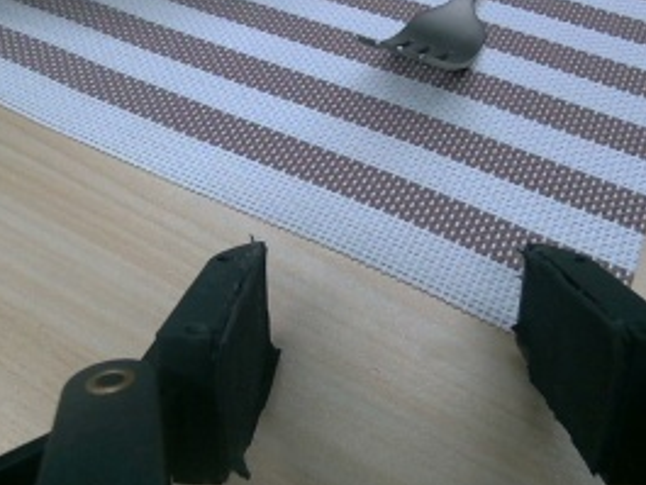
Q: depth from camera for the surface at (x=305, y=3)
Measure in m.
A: approx. 0.170 m
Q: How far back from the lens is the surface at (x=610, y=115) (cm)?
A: approx. 13.9 cm
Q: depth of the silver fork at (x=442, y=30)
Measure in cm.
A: approx. 15.5 cm
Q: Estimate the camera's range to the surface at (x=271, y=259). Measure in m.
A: approx. 0.121 m
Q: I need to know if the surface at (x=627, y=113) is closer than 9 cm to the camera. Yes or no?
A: no
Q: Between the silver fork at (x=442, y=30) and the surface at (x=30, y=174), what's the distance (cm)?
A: approx. 12.0 cm
